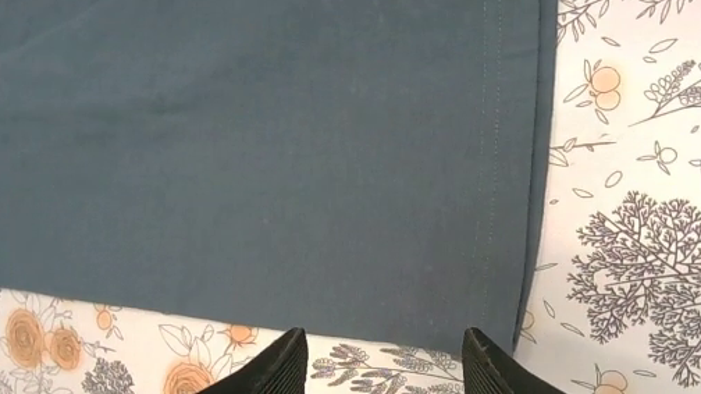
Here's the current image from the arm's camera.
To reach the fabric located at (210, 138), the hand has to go left.
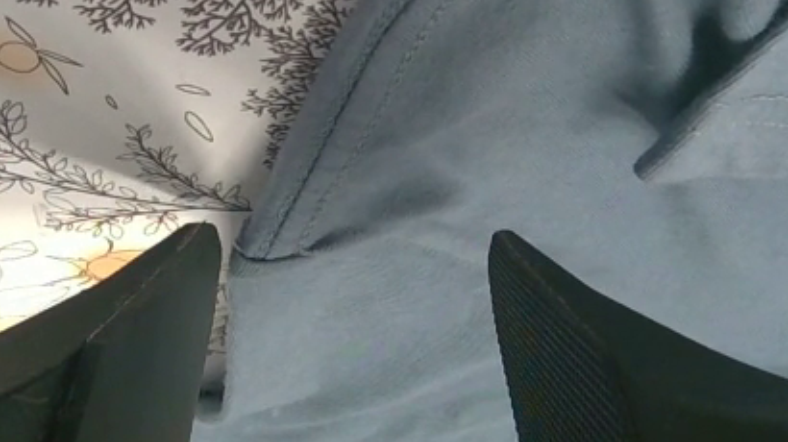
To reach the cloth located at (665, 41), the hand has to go right.
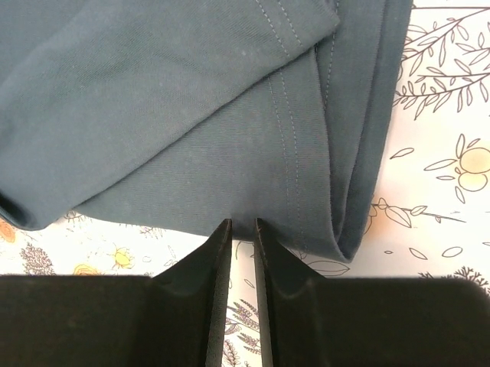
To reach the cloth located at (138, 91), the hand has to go left.
